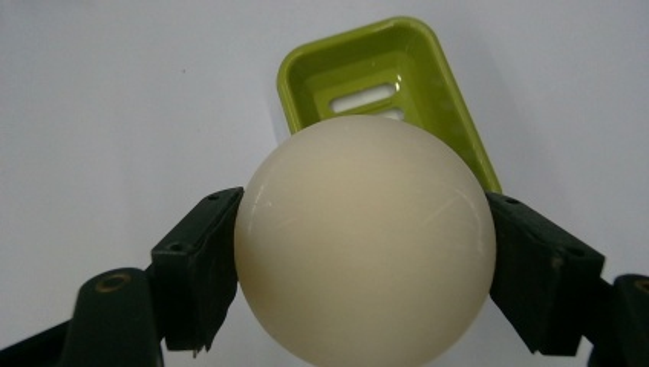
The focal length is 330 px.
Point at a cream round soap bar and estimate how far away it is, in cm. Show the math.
Pixel: (366, 240)
Opposite edges: (236, 241), (493, 241)
Apparent size = 493 - 236 = 257 px
Actual size ≈ 6.2 cm
Distance = focal length × actual size / apparent size = 330 × 6.2 / 257 = 8.0 cm
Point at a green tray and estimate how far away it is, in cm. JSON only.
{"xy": [372, 71], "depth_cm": 21.0}
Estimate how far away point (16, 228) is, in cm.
21.8
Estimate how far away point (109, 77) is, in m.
0.23
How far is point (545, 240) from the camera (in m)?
0.07
